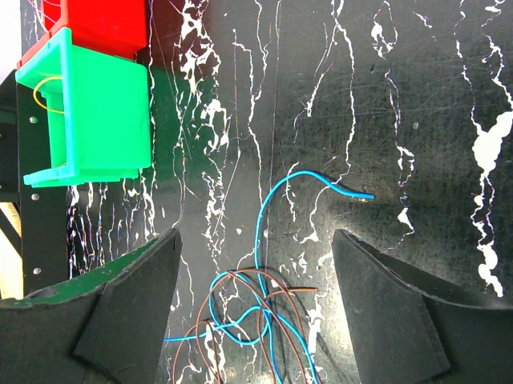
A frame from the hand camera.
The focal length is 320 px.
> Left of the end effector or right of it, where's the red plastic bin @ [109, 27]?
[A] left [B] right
[A]
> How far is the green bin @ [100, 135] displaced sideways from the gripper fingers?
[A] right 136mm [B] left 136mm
[B]
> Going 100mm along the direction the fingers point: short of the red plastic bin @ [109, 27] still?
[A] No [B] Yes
[B]
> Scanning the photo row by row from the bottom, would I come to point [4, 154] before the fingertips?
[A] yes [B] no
[B]
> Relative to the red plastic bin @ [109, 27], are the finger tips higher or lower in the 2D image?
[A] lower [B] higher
[A]
